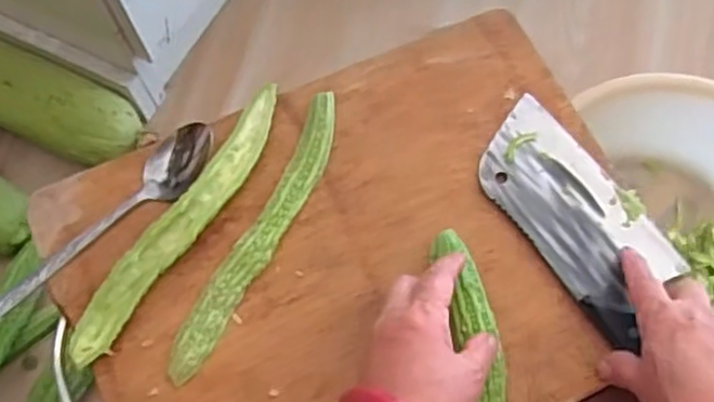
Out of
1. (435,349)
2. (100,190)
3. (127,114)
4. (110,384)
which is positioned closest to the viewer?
(435,349)

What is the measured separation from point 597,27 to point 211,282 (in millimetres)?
577

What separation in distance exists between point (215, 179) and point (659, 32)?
1.896ft

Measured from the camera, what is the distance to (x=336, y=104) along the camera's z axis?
0.567m

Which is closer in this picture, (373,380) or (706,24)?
(373,380)

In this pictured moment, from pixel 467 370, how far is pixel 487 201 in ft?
0.499

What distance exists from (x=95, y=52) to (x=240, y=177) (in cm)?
34.6

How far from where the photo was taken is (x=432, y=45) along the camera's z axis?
589 millimetres

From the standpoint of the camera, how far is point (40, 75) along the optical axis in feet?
2.529

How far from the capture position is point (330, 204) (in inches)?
21.39

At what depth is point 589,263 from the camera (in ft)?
1.659

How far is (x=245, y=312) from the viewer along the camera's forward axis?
516mm

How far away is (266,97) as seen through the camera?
0.556 meters

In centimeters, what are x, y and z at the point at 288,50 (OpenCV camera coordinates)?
(-7.8, -17.3, 87.0)

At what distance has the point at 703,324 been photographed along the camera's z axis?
41.2cm

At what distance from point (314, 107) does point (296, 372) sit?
189 mm

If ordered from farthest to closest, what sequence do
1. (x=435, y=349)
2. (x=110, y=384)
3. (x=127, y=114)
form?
(x=127, y=114) → (x=110, y=384) → (x=435, y=349)

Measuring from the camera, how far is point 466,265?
0.494 metres

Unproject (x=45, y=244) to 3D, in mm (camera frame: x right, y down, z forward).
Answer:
(-216, 30, 547)

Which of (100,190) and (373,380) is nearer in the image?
(373,380)

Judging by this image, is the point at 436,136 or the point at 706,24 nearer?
the point at 436,136

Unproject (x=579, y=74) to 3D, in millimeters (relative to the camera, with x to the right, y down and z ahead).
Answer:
(256, -147, 847)

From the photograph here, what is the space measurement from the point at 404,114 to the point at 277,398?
0.224 m
